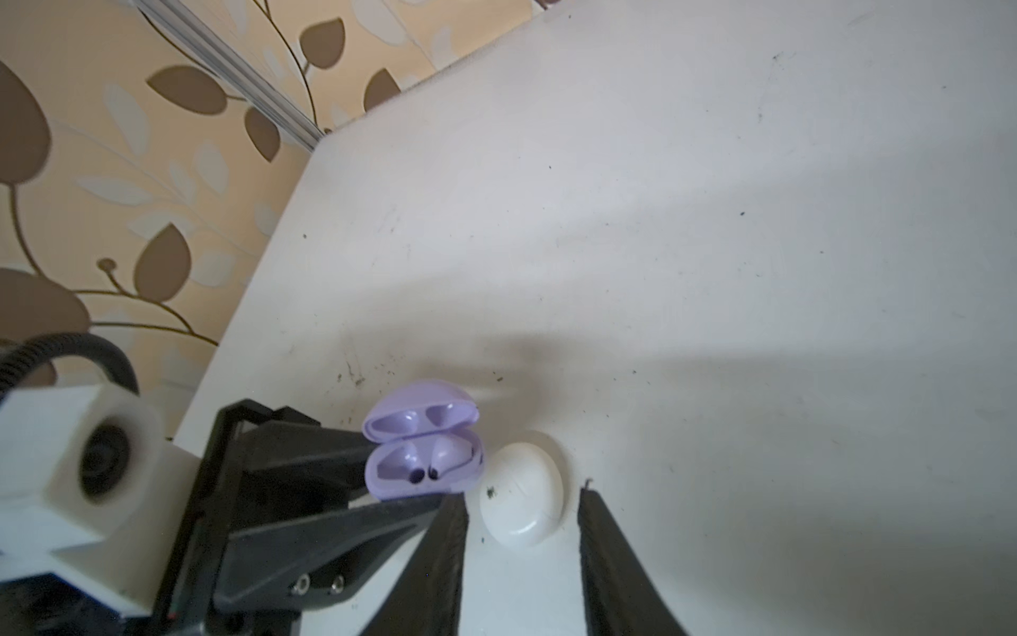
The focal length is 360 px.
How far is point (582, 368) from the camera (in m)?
0.223
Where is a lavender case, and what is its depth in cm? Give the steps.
Location: (429, 456)
Endpoints: (378, 442), (473, 432)
Size in the image = √((473 − 378)² + (442 − 432)²) = 96 px
Actual size ≈ 4.4 cm
Distance = focal length × actual size / size in the image = 360 × 4.4 / 96 = 16.5 cm
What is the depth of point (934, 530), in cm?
13.0
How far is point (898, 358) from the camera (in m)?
0.154
